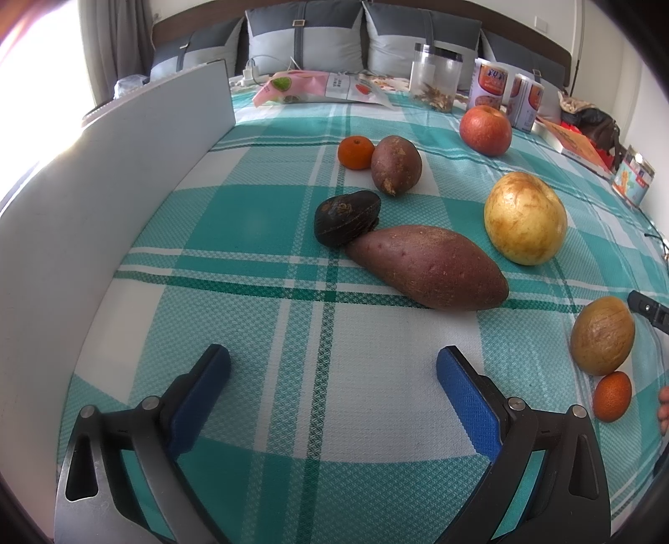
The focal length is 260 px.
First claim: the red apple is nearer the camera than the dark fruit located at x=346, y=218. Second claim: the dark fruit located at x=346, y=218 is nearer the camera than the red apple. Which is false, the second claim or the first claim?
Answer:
the first claim
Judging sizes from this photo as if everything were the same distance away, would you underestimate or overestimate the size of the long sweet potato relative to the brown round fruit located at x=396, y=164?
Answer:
overestimate
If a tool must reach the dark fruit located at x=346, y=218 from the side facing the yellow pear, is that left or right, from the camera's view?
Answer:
right
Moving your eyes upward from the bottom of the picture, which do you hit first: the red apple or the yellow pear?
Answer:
the yellow pear
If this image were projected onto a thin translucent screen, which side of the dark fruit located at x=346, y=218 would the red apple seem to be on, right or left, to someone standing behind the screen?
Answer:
left
